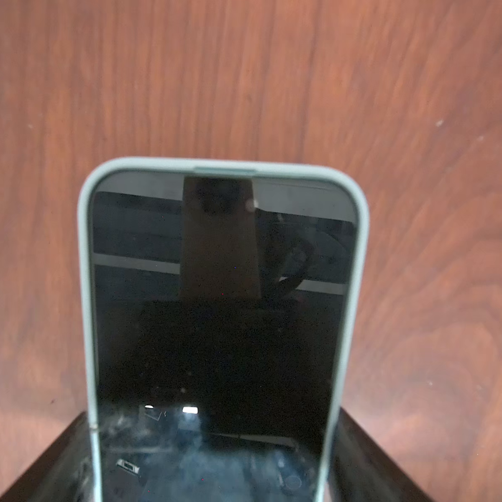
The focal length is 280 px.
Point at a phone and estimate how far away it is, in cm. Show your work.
Position in the image: (214, 380)
Opposite edges: (84, 329), (352, 329)
Size in pixels = 352 - 84 = 268 px
Actual size ≈ 7.4 cm
Depth = focal length × actual size / size in pixels = 280 × 7.4 / 268 = 7.7 cm
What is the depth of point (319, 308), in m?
0.076
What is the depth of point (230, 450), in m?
0.085
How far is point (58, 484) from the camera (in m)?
0.067
